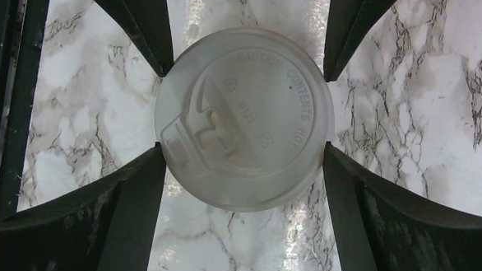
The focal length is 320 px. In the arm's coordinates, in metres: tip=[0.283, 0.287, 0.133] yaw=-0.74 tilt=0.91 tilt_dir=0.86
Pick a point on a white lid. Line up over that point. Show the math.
White lid: pixel (244, 109)
Going straight down, the gripper lands at: (244, 156)
Offset right in the image ≈ 0.001 m
Offset up in the image ≈ 0.021 m
Image right, in the arm's axes = (cos(yaw), sin(yaw)) = (cos(-0.74), sin(-0.74)) = (0.738, -0.674)
Image up, in the arm's axes = (-sin(yaw), cos(yaw)) = (0.674, 0.738)
Move = offset right × image right + offset up × image up = 0.001 × (0.738, -0.674) + 0.021 × (0.674, 0.738) = (0.015, 0.015) m
Target = tip + move = (0.283, 0.287) + (0.015, 0.015) = (0.298, 0.302) m
Length of the move = √(0.015² + 0.015²) = 0.021 m
Lined up before moving (within 0.02 m)? 0.021 ≥ 0.02, so no
